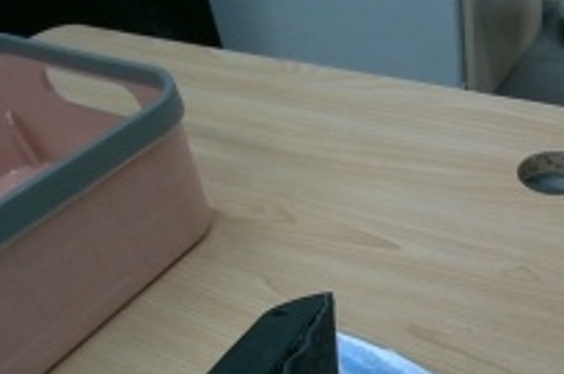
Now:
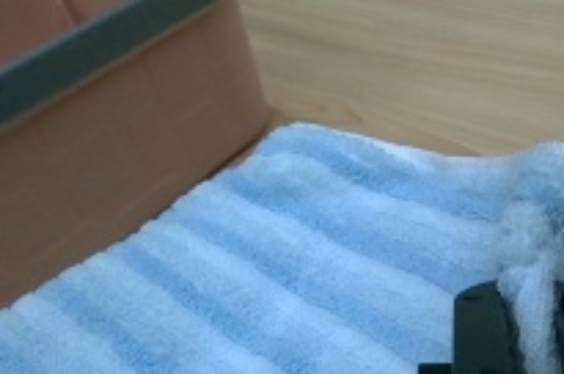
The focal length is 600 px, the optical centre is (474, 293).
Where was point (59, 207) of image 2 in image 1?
[29, 316]
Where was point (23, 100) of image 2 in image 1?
[4, 231]
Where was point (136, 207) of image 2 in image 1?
[95, 309]
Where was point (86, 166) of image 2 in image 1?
[54, 279]
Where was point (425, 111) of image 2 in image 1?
[349, 208]
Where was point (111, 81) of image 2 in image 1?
[77, 207]
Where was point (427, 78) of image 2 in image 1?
[351, 178]
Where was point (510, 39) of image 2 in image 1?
[421, 141]
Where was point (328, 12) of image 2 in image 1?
[260, 118]
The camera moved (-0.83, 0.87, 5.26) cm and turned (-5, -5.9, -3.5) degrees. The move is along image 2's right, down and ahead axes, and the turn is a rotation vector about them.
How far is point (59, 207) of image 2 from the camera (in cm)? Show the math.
Match in image 1: (29, 316)
Lens distortion: small
Without the rotation = (29, 316) rotated by (5, 5.9, 3.5) degrees = (118, 240)
Shift in x = 118 - 59 = 59 px
Pixels from centre = 118 - 474 = -356 px
Depth = (focal length · move right - pixels from centre · move ahead) / shift = (600 · (-0.83) - (-356) · 5.26) / 59 = (-498 - (-1872.56)) / 59 = 1374.56 / 59 = 23.3 cm
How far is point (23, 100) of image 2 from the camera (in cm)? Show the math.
Match in image 1: (4, 231)
Lens distortion: too large to triangulate
Depth by eye ≈ 20.3 cm
